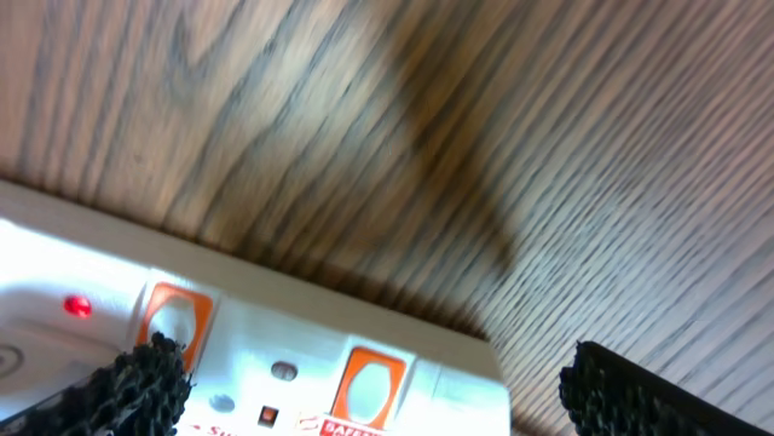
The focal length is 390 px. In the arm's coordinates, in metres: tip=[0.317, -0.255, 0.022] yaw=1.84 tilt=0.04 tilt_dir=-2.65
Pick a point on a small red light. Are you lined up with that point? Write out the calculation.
Small red light: at (76, 303)
Spot straight below the gripper: (383, 309)
Gap right in the image ≈ -0.077 m
Gap up in the image ≈ 0.010 m
Image right, in the arm's axes = (cos(yaw), sin(yaw)) = (cos(1.84), sin(1.84)) = (-0.266, 0.964)
Image up, in the arm's axes = (-sin(yaw), cos(yaw)) = (-0.964, -0.266)
Move = gap right × image right + gap up × image up = -0.077 × (-0.266, 0.964) + 0.010 × (-0.964, -0.266) = (0.011, -0.077) m
Target = tip + move = (0.317, -0.255) + (0.011, -0.077) = (0.328, -0.332) m
Distance to move = √(0.011² + (-0.077)²) = 0.078 m
Lined up (within 0.02 m)? 0.078 ≥ 0.02, so no
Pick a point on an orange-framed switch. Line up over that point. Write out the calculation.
Orange-framed switch: at (371, 365)
Spot straight below the gripper: (383, 309)
Gap right in the image ≈ -0.003 m
Gap up in the image ≈ -0.010 m
Image right, in the arm's axes = (cos(yaw), sin(yaw)) = (cos(1.84), sin(1.84)) = (-0.266, 0.964)
Image up, in the arm's axes = (-sin(yaw), cos(yaw)) = (-0.964, -0.266)
Move = gap right × image right + gap up × image up = -0.003 × (-0.266, 0.964) + (-0.010) × (-0.964, -0.266) = (0.010, 0.000) m
Target = tip + move = (0.317, -0.255) + (0.010, 0.000) = (0.327, -0.255) m
Distance to move = √(0.010² + 0.000²) = 0.010 m
Lined up to begin with (within 0.02 m)? 0.010 < 0.02, so yes
